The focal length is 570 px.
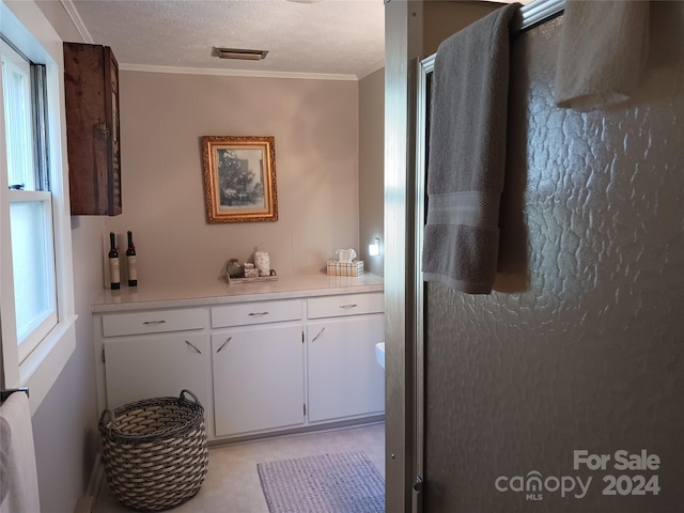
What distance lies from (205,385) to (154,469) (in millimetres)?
632

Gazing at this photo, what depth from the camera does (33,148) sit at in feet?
6.70

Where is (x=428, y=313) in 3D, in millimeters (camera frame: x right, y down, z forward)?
(172, 115, 1139)

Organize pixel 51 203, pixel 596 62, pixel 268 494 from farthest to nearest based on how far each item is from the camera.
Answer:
pixel 268 494, pixel 51 203, pixel 596 62

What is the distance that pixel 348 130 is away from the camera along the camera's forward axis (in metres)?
3.82

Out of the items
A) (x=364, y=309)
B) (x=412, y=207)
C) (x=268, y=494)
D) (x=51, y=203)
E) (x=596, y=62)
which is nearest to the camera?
(x=596, y=62)

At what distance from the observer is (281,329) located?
3.20 meters

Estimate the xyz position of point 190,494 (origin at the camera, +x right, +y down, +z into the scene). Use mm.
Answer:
(-703, 1106, 2643)

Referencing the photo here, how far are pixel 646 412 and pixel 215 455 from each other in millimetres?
2798

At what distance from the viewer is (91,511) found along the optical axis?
2520mm

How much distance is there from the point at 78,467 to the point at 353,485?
4.08 feet

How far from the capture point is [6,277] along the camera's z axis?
1350 millimetres

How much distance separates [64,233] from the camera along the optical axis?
83.8 inches

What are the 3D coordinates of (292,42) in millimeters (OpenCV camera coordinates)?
(-257, -1109, 2941)

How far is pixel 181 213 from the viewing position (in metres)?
3.55

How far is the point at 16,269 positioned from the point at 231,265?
1804mm

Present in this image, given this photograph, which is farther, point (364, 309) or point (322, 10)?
point (364, 309)

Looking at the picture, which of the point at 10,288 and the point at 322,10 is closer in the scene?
the point at 10,288

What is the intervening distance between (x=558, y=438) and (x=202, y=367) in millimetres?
2538

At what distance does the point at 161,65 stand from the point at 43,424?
90.4 inches

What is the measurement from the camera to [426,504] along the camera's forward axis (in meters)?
1.17

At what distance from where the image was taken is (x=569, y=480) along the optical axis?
76cm

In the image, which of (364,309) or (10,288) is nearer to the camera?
(10,288)
